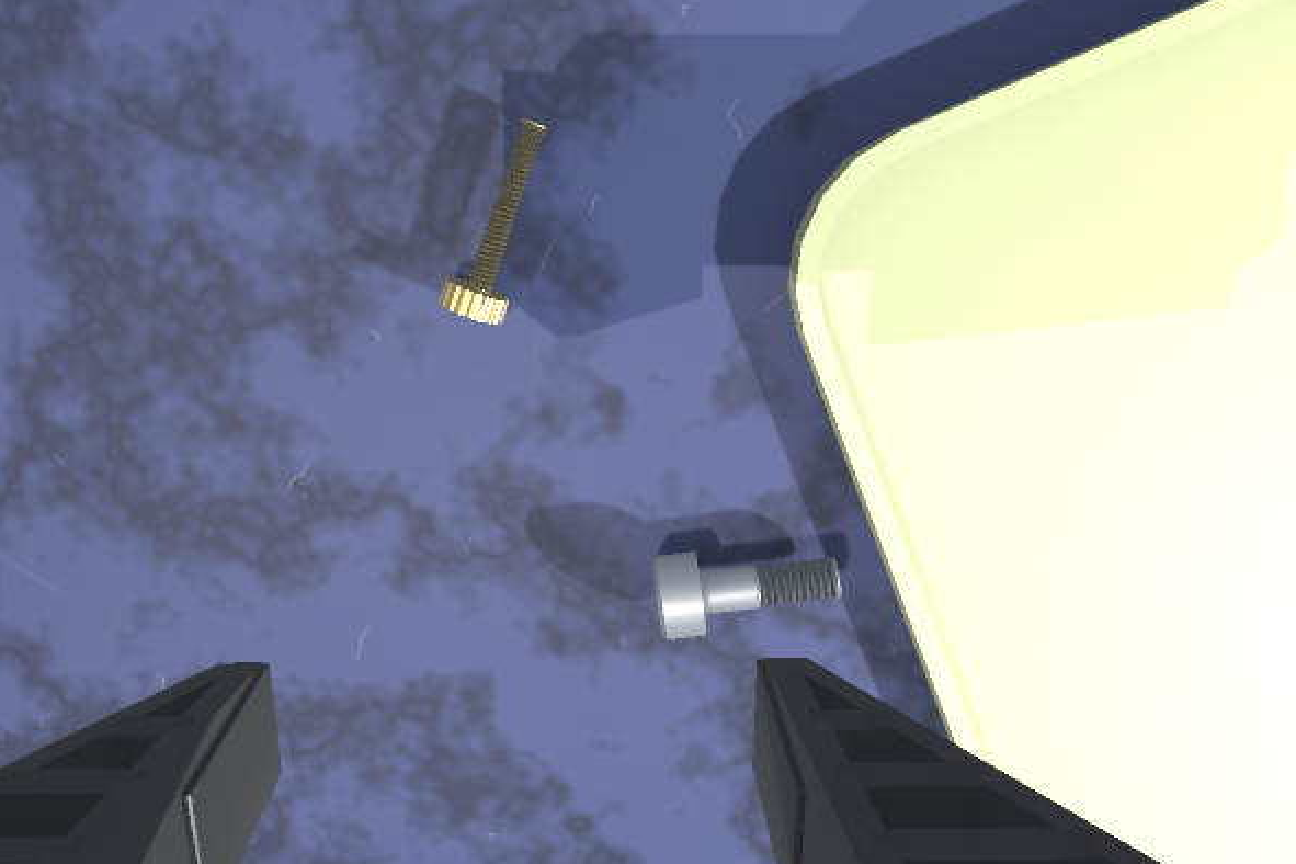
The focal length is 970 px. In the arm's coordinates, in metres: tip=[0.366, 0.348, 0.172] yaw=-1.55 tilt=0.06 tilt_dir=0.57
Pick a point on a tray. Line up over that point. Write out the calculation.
Tray: pixel (1093, 424)
Spot straight below the gripper: (569, 455)
Gap right in the image ≈ 0.117 m
Gap up in the image ≈ 0.008 m
Image right, in the arm's axes = (cos(yaw), sin(yaw)) = (cos(-1.55), sin(-1.55)) = (0.021, -1.000)
Image up, in the arm's axes = (-sin(yaw), cos(yaw)) = (1.000, 0.021)
Move = gap right · image right + gap up · image up = 0.117 · (0.021, -1.000) + 0.008 · (1.000, 0.021) = (0.010, -0.117) m
Target = tip + move = (0.366, 0.348) + (0.010, -0.117) = (0.376, 0.231) m
Length of the move = √(0.010² + (-0.117)²) = 0.117 m
Lined up before moving (within 0.02 m)? 0.117 ≥ 0.02, so no
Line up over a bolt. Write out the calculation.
Bolt: pixel (733, 588)
Spot straight below the gripper: (569, 455)
Gap right in the image ≈ 0.036 m
Gap up in the image ≈ -0.027 m
Image right, in the arm's axes = (cos(yaw), sin(yaw)) = (cos(-1.55), sin(-1.55)) = (0.021, -1.000)
Image up, in the arm's axes = (-sin(yaw), cos(yaw)) = (1.000, 0.021)
Move = gap right · image right + gap up · image up = 0.036 · (0.021, -1.000) + (-0.027) · (1.000, 0.021) = (-0.026, -0.037) m
Target = tip + move = (0.366, 0.348) + (-0.026, -0.037) = (0.340, 0.311) m
Length of the move = √((-0.026)² + (-0.037)²) = 0.045 m
Lined up before moving (within 0.02 m)? 0.045 ≥ 0.02, so no
